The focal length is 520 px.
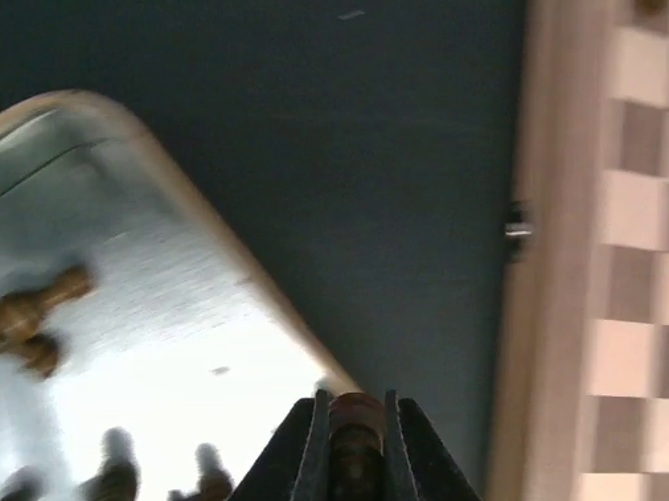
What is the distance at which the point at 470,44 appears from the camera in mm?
219

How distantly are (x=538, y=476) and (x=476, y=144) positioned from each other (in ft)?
0.44

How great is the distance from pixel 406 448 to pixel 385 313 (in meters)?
0.14

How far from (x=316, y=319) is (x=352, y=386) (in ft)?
0.10

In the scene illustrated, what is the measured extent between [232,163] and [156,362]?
7.6 cm

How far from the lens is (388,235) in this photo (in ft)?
0.69

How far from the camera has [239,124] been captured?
19.6 centimetres

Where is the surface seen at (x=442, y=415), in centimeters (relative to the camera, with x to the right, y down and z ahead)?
(4.4, 6.8, 21.3)

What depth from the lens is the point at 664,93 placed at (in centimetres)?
21.5

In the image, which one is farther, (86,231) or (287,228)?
(287,228)

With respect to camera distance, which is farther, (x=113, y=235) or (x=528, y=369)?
(x=528, y=369)

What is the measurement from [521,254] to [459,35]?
0.10 meters

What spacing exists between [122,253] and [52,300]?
27mm

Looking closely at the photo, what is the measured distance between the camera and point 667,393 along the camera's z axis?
21.1 centimetres

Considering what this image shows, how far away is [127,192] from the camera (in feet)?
0.60

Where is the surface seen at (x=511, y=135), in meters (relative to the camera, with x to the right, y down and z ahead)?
(0.077, -0.050, 0.223)

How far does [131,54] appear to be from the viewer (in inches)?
7.36

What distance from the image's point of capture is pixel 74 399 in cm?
17.7

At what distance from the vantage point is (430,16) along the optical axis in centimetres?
21.5

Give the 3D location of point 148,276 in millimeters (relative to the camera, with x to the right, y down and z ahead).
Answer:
(-65, 9, 184)
